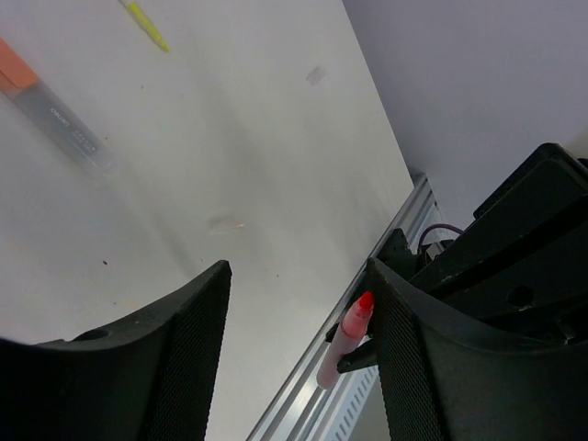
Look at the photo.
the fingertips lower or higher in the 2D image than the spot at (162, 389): Higher.
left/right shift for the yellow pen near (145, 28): 13 centimetres left.
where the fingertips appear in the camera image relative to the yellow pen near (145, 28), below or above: Below.
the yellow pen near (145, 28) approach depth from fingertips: 25 centimetres.
